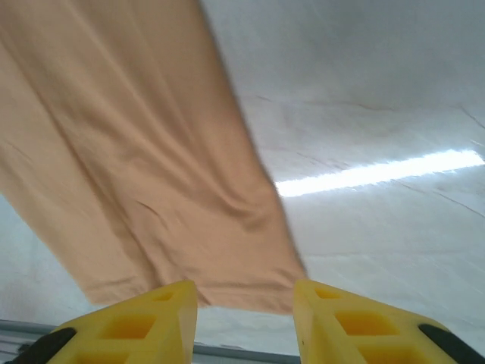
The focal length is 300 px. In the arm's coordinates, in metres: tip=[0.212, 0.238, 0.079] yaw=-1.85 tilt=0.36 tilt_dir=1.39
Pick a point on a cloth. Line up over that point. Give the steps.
Cloth: at (132, 170)
Going straight down, the gripper lands at: (290, 190)
Offset right in the picture ≈ -0.098 m
Offset up in the picture ≈ -0.003 m
Picture right, in the arm's axes = (cos(yaw), sin(yaw)) = (cos(-1.85), sin(-1.85)) = (-0.276, -0.961)
Picture up, in the arm's axes = (-sin(yaw), cos(yaw)) = (0.961, -0.276)
Move = offset right * picture right + offset up * picture up = -0.098 * (-0.276, -0.961) + (-0.003) * (0.961, -0.276) = (0.024, 0.095) m
Goal = tip + move = (0.212, 0.238) + (0.024, 0.095) = (0.236, 0.333) m
Length of the move = sqrt(0.024^2 + 0.095^2) = 0.098 m
Already lined up (within 0.02 m)? 0.098 >= 0.02, so no
